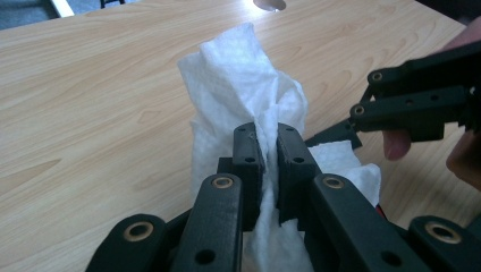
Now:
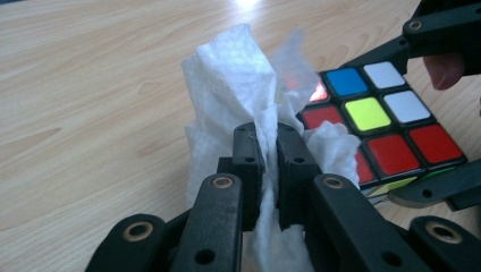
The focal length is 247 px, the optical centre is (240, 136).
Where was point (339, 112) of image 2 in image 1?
moved
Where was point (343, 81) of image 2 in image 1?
moved
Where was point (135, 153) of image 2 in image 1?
[132, 187]
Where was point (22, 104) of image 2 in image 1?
[25, 133]
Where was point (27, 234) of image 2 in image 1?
out of view
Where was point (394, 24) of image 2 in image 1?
[400, 46]
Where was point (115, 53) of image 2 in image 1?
[117, 79]
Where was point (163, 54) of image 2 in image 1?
[165, 80]
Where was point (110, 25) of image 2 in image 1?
[114, 49]
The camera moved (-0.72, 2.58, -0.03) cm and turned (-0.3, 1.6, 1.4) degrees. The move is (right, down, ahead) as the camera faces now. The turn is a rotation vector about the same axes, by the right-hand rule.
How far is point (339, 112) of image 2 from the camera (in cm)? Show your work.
Match in image 1: it moved, so can't triangulate
Depth ≈ 10.3 cm
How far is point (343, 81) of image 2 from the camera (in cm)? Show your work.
Match in image 1: it moved, so can't triangulate
Depth ≈ 11.1 cm
